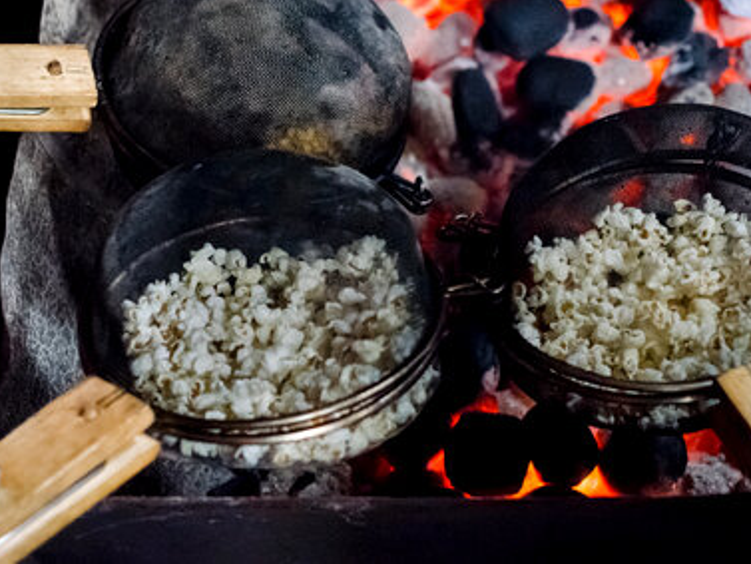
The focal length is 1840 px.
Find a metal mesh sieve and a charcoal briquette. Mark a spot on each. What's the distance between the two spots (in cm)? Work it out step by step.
Metal mesh sieve: pixel (257, 226), depth ≈ 107.2 cm
Charcoal briquette: pixel (524, 22), depth ≈ 124.2 cm
Difference across the image ≈ 22.0 cm
Depth difference = 124.2 - 107.2 = 17.0 cm
Distance = √(difference across the image² + depth difference²) = √(22.0² + 17.0²) = 27.8 cm
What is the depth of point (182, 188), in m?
1.061
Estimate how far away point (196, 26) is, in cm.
111.5
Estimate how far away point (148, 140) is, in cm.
112.6
